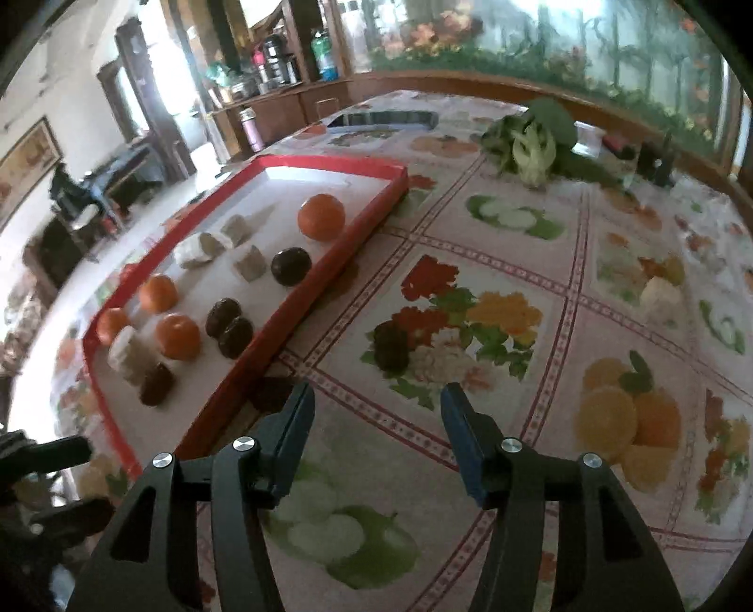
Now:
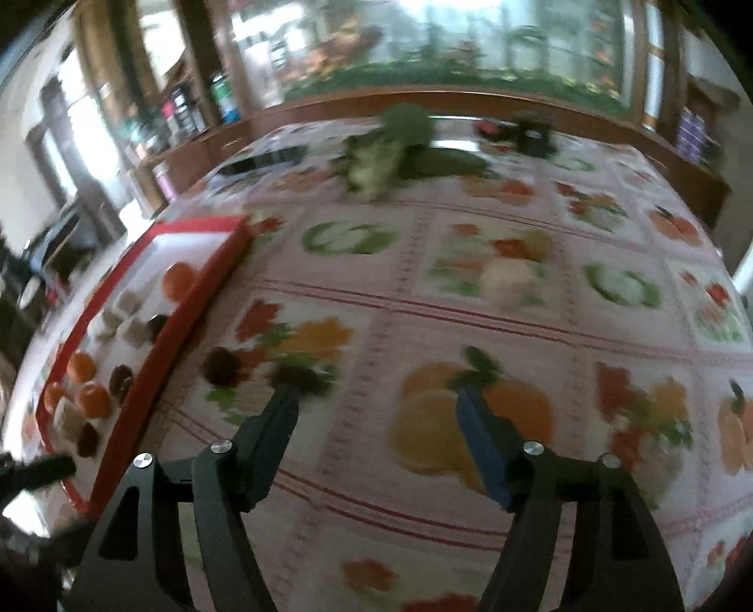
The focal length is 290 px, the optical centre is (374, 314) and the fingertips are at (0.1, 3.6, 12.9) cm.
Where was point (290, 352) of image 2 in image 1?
[477, 321]
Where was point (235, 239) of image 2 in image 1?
[397, 185]
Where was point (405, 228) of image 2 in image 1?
[568, 222]
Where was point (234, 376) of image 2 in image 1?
[405, 338]
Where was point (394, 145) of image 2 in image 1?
[548, 138]
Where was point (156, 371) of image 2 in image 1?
[293, 314]
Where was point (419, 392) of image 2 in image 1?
[598, 385]
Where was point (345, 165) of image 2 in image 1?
[499, 143]
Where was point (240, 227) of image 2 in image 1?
[403, 173]
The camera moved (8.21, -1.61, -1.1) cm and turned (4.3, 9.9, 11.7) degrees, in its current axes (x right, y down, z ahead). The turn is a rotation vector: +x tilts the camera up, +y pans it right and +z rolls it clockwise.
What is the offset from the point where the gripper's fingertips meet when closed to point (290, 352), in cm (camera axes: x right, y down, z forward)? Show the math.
In image 1: (477, 321)
Lens distortion: small
Corrected for the turn = (477, 321) rotated by (-4.3, -9.9, -11.7) degrees = (425, 327)
Shift in x = 425 - 290 = 135 px
Pixels from centre = 425 - 374 = 51 px
Depth = (focal length * move right - pixels from centre * move ahead) / shift = (290 * 8.21 - 51 * (-1.1)) / 135 = (2380.9 - (-56.1)) / 135 = 2437 / 135 = 18.1 cm
Right of the camera: about -5.4 cm
Down from the camera: about 2.4 cm
From the fingertips = (right, down, depth) - fingertips = (-5.4, 2.4, 18.1) - (0.1, 3.6, 12.9) = (-5.5, -1.2, 5.2) cm
Would the fingertips close on that exact spot? no
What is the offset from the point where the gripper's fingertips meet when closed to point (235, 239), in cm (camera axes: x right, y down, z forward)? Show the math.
In image 1: (397, 185)
Lens distortion: too large to triangulate
Depth by eye: about 22.3 cm
Right of the camera: about -12.0 cm
Down from the camera: about -6.4 cm
From the fingertips = (right, down, depth) - fingertips = (-12.0, -6.4, 22.3) - (0.1, 3.6, 12.9) = (-12.1, -10.0, 9.4) cm
Would the fingertips close on that exact spot? no
